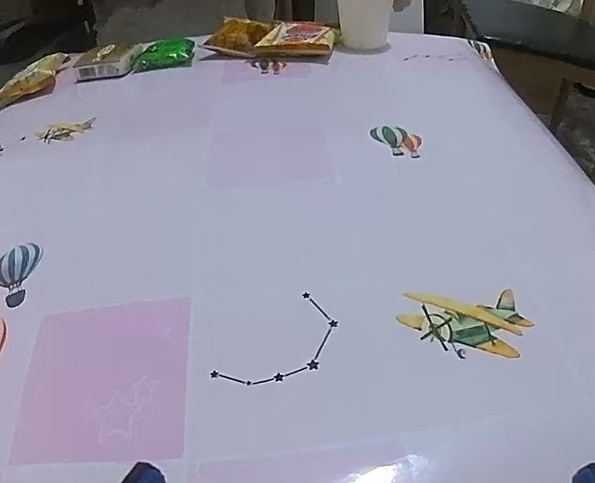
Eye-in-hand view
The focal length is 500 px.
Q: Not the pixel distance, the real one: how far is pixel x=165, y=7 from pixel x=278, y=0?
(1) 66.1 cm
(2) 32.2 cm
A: (2) 32.2 cm
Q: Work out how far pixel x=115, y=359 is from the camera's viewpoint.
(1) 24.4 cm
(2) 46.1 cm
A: (1) 24.4 cm
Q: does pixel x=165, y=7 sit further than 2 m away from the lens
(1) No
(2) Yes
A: (1) No
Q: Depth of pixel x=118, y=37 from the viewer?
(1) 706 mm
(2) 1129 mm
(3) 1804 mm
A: (2) 1129 mm
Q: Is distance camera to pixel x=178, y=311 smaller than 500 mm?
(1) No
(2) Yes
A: (2) Yes
